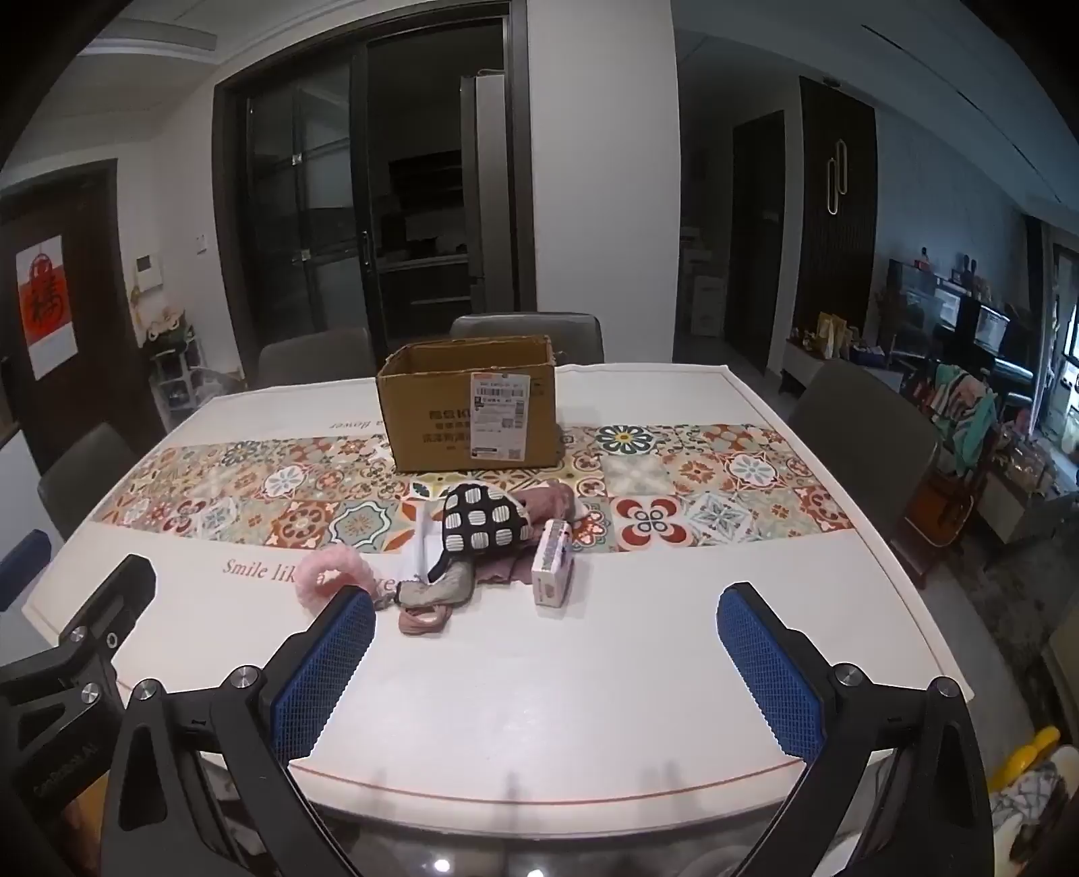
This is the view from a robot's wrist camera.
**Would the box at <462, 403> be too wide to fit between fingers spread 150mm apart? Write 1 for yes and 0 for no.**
1

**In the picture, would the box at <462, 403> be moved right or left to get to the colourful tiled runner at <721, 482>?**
right

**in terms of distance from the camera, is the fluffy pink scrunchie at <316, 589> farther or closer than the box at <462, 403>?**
closer

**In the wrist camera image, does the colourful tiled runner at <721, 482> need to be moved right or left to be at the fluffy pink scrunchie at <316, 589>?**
left

